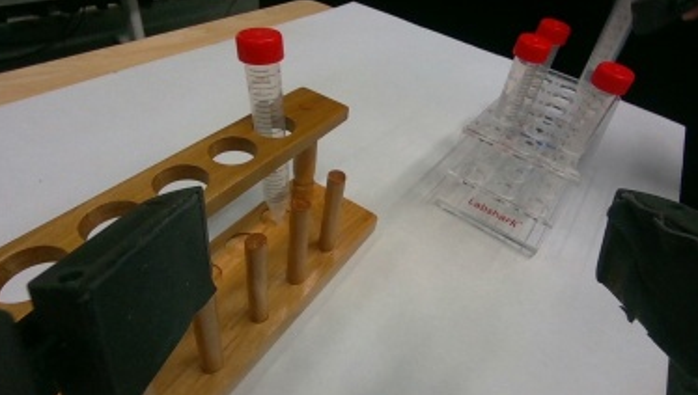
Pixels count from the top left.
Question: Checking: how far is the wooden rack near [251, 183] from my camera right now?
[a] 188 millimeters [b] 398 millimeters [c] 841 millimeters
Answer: [a]

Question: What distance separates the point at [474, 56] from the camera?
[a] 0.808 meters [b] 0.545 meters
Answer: [b]

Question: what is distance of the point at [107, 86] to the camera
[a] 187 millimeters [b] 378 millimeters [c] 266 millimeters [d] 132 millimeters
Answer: [b]

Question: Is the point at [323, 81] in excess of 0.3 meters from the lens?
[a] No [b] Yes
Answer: [b]

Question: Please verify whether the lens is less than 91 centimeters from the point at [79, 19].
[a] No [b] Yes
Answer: [a]

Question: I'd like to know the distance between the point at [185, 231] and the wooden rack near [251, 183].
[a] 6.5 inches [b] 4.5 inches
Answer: [b]

